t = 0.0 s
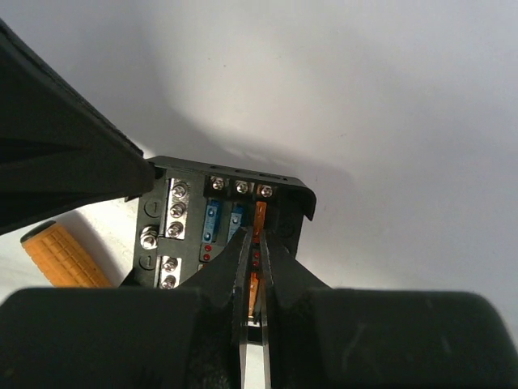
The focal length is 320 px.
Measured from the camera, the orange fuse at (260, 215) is 15.9 cm away.
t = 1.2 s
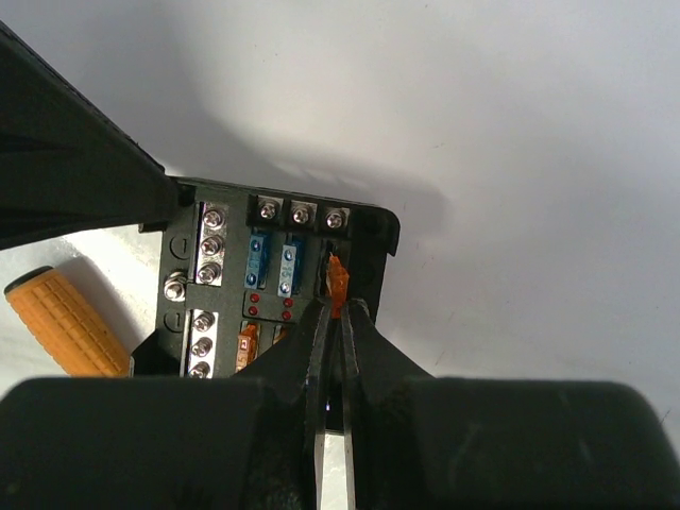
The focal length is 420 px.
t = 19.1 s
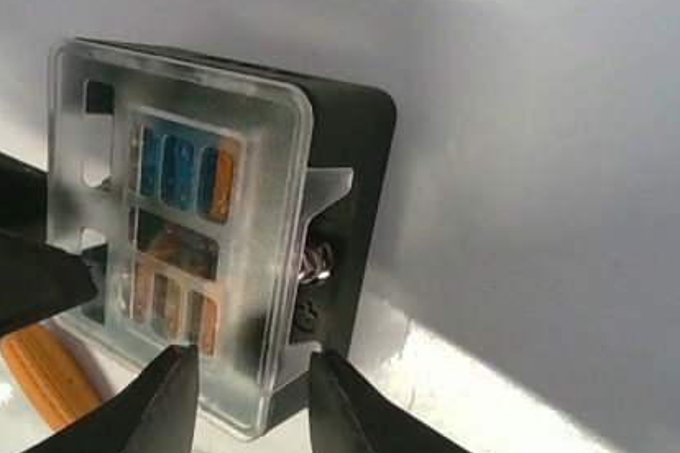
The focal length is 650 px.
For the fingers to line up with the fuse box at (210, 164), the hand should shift 0.7 cm left.
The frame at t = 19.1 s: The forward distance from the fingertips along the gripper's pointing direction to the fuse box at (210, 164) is 3.5 cm.
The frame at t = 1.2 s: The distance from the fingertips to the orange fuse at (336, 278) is 1.1 cm.
